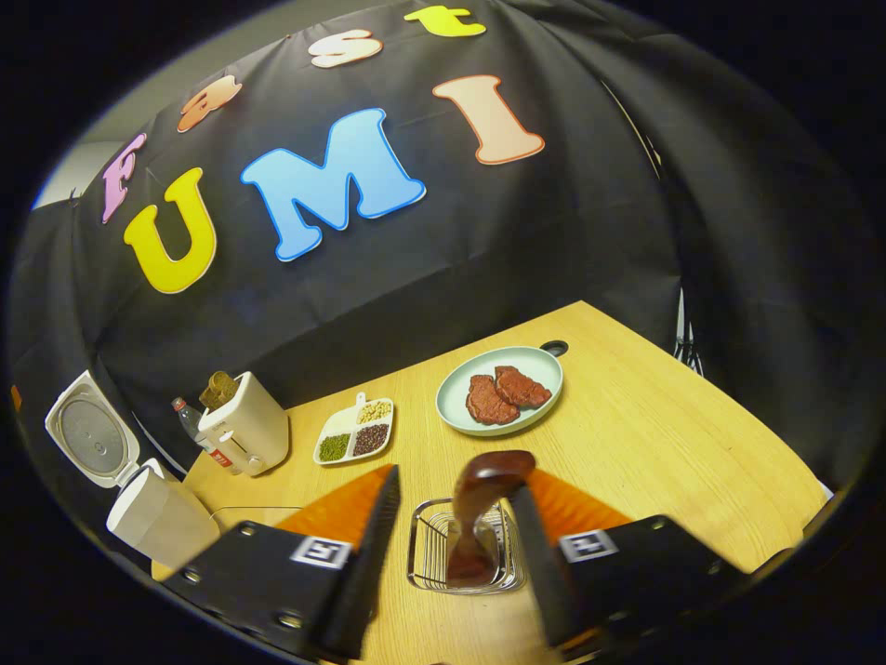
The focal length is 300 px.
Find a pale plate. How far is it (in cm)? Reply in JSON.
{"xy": [534, 361], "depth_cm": 47.0}
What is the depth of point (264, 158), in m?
0.47
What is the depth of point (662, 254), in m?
0.58
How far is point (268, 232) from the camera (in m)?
0.55
